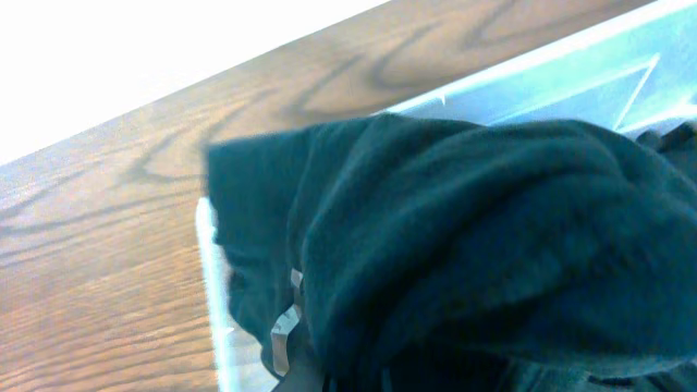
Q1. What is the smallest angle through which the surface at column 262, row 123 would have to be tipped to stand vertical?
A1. 90°

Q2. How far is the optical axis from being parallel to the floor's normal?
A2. 24°

